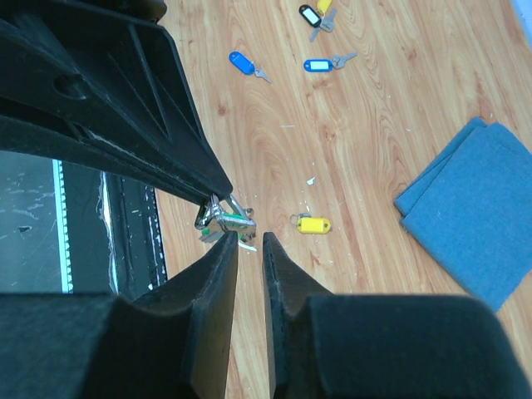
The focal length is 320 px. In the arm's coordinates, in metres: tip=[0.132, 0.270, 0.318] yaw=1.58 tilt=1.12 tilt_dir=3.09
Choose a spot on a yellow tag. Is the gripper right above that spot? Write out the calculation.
Yellow tag: pixel (307, 224)
Spot straight below the gripper: (227, 267)
Offset right in the picture ≈ 0.113 m
Offset up in the picture ≈ 0.060 m
Picture right, in the arm's axes = (cos(yaw), sin(yaw)) = (cos(1.58), sin(1.58)) = (-0.009, 1.000)
Picture up, in the arm's axes = (-sin(yaw), cos(yaw)) = (-1.000, -0.009)
Move = offset right × picture right + offset up × picture up = 0.113 × (-0.009, 1.000) + 0.060 × (-1.000, -0.009) = (-0.061, 0.112) m
Target = tip + move = (0.132, 0.270) + (-0.061, 0.112) = (0.071, 0.382) m
Length of the move = √((-0.061)² + 0.112²) = 0.128 m
Lined up (within 0.02 m)? 0.128 ≥ 0.02, so no
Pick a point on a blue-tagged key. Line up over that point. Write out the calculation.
Blue-tagged key: pixel (246, 66)
Spot straight below the gripper: (227, 267)
Offset right in the picture ≈ 0.019 m
Offset up in the picture ≈ 0.312 m
Picture right, in the arm's axes = (cos(yaw), sin(yaw)) = (cos(1.58), sin(1.58)) = (-0.009, 1.000)
Picture up, in the arm's axes = (-sin(yaw), cos(yaw)) = (-1.000, -0.009)
Move = offset right × picture right + offset up × picture up = 0.019 × (-0.009, 1.000) + 0.312 × (-1.000, -0.009) = (-0.312, 0.016) m
Target = tip + move = (0.132, 0.270) + (-0.312, 0.016) = (-0.180, 0.286) m
Length of the move = √((-0.312)² + 0.016²) = 0.312 m
Lined up before the move (within 0.02 m)? 0.312 ≥ 0.02, so no
